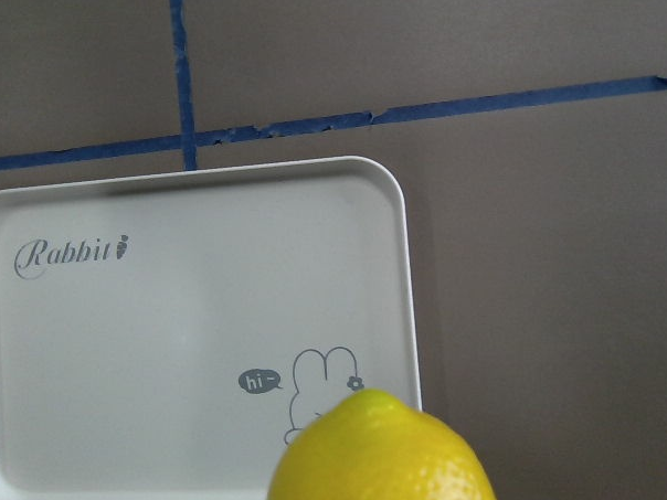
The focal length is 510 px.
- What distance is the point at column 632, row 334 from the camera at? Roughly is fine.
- 319 mm
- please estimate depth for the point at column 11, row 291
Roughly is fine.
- 366 mm
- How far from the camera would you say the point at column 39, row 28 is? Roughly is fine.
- 375 mm
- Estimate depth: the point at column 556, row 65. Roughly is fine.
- 331 mm
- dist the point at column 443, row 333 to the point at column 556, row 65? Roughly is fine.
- 188 mm
